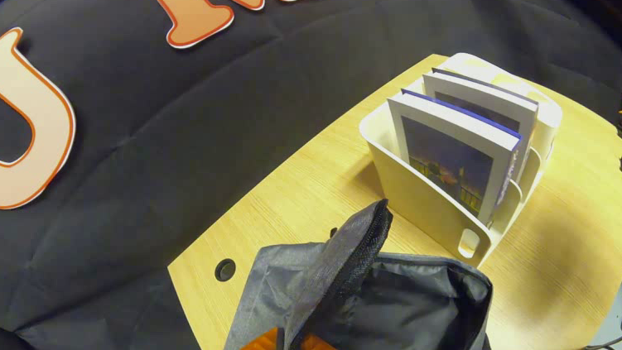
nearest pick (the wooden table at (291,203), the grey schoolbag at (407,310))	The grey schoolbag.
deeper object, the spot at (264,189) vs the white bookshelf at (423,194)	The spot at (264,189).
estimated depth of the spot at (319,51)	21.8 in.
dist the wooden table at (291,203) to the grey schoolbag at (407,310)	14.2 in.
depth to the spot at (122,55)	11.7 in.
